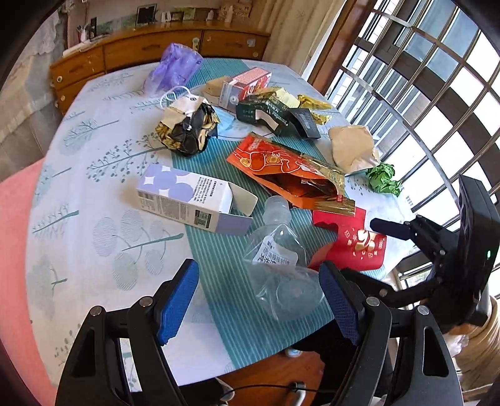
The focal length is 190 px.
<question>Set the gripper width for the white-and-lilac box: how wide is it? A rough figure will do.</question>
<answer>51 mm</answer>
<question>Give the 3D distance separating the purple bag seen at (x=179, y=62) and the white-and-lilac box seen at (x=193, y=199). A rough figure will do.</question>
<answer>346 mm</answer>
